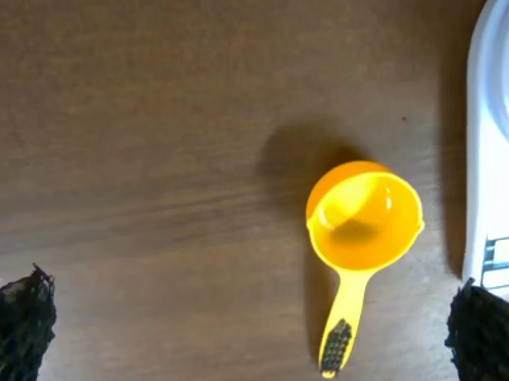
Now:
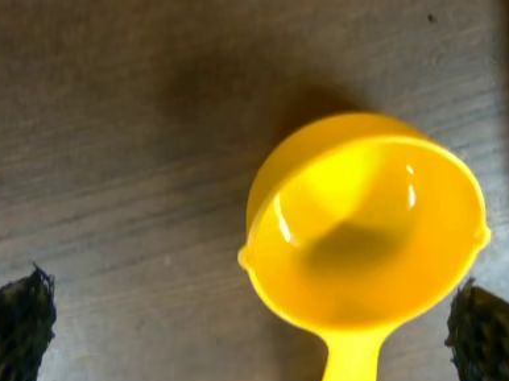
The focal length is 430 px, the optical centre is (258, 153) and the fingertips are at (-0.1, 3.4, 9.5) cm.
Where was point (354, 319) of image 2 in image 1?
[354, 266]
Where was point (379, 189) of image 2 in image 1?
[371, 201]
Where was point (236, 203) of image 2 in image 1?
[297, 202]
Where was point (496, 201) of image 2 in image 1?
[432, 216]
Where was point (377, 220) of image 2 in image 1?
[369, 218]
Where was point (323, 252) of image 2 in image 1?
[341, 232]
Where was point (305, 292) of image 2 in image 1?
[332, 249]
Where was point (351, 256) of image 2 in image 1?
[354, 235]
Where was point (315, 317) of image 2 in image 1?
[337, 261]
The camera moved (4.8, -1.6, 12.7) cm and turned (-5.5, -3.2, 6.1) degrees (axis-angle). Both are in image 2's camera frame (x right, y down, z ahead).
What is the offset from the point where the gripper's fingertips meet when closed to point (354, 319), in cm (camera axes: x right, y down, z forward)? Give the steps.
In image 1: (354, 266)
Lens distortion: small
Corrected for the turn = (354, 266) rotated by (5.5, 3.2, -6.1) degrees = (387, 212)
Disparity in y = 212 - 319 = -107 px
Pixels from centre = 212 - 153 = 59 px
Depth = (focal length × move down - pixels from centre × move ahead) / disparity = (430 × (-1.6) - 59 × 12.7) / (-107) = (-688 - 749.3) / (-107) = -1437.3 / (-107) = 13.4 cm
Right of the camera = (x - centre x) × depth / focal length = (354 - 258) × 13.4 / 430 = 3.0 cm
Down from the camera = (y - centre y) × depth / focal length = (319 - 153) × 13.4 / 430 = 5.2 cm
From the fingertips = (right, down, depth) - fingertips = (3.0, 5.2, 13.4) - (-0.1, 3.4, 9.5) = (3.1, 1.8, 3.9) cm
If I closed now, would that point be between the fingertips? no
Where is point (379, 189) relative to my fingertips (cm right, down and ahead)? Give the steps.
In image 1: (371, 201)
Lens distortion: small
Corrected for the turn = (371, 201) rotated by (5.5, 3.2, -6.1) degrees = (399, 146)
Disparity in y = 146 - 189 = -43 px
Pixels from centre = 146 - 153 = -7 px
Depth = (focal length × move down - pixels from centre × move ahead) / disparity = (430 × (-1.6) - (-7) × 12.7) / (-43) = (-688 - (-88.9)) / (-43) = -599.1 / (-43) = 13.9 cm
Right of the camera = (x - centre x) × depth / focal length = (379 - 258) × 13.9 / 430 = 3.9 cm
Down from the camera = (y - centre y) × depth / focal length = (189 - 153) × 13.9 / 430 = 1.2 cm
From the fingertips = (right, down, depth) - fingertips = (3.9, 1.2, 13.9) - (-0.1, 3.4, 9.5) = (4.0, -2.2, 4.4) cm
If I closed now, would that point be between the fingertips? no
